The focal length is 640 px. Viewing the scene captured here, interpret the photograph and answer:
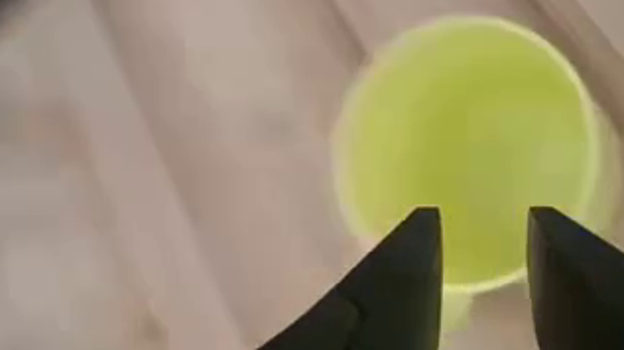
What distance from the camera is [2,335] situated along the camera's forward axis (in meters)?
0.454

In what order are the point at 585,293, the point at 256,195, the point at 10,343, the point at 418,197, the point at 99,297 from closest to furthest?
the point at 585,293
the point at 418,197
the point at 256,195
the point at 99,297
the point at 10,343

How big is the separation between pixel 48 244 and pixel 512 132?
30.5 cm

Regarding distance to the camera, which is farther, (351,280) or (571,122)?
(571,122)

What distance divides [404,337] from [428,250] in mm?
22

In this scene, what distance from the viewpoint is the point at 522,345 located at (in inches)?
10.59

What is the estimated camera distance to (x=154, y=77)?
0.403 meters

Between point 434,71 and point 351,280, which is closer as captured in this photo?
point 351,280

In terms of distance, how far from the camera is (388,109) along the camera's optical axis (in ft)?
0.744

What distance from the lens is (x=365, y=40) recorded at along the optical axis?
1.067ft

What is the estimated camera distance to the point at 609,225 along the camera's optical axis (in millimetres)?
246

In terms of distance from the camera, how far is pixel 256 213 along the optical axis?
0.353 meters

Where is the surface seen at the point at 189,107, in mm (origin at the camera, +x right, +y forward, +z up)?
(-68, 385, 40)

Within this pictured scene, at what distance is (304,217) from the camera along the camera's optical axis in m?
0.336

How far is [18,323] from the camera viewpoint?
44.7 centimetres

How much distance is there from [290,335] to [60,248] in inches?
15.57

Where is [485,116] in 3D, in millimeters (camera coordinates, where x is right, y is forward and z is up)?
(79, 282, 26)

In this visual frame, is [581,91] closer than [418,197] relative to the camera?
Yes

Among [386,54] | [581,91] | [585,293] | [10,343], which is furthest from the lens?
[10,343]

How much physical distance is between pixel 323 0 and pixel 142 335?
0.697ft

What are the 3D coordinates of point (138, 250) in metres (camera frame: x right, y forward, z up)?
(-0.096, 0.396, -0.042)

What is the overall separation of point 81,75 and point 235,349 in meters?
0.207

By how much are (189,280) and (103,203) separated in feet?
0.271
